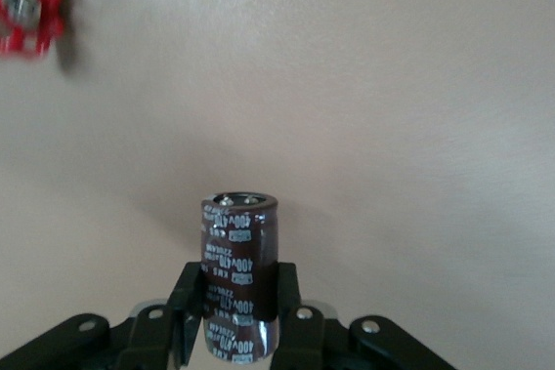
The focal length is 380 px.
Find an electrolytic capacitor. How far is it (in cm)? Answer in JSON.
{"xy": [237, 287], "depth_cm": 14.1}
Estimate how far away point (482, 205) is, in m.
0.19
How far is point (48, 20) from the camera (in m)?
0.19
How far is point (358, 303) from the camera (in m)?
0.21
